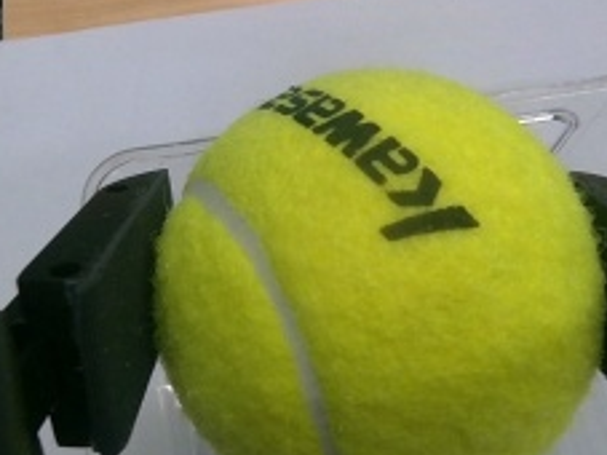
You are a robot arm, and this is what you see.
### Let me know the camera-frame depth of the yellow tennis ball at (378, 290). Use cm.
7.2 cm.

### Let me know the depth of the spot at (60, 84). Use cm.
23.3 cm.

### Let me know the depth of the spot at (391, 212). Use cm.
7.5 cm.

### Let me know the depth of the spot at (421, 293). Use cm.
7.2 cm.

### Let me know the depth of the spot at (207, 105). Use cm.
22.6 cm.

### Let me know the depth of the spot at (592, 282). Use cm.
8.3 cm.

